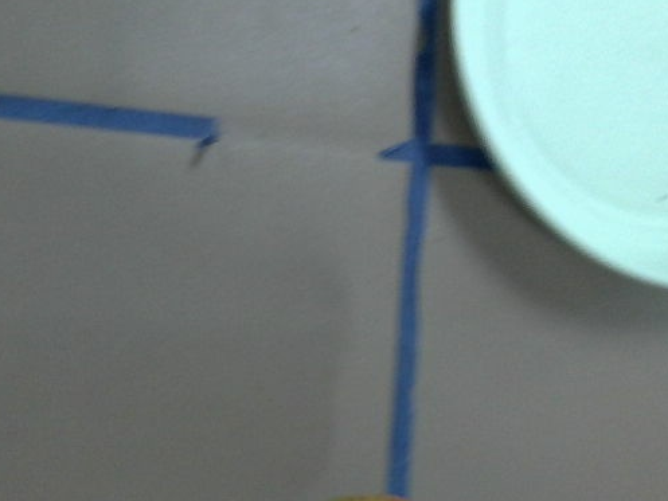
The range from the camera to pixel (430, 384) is 27 centimeters.
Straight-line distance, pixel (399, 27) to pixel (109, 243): 16 centimeters.
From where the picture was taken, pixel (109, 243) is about 24 centimeters away.
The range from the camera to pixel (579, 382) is 28 centimeters.
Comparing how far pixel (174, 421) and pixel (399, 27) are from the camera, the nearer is pixel (174, 421).
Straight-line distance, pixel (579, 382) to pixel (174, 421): 18 centimeters.
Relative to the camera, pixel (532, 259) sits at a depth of 28 centimeters.
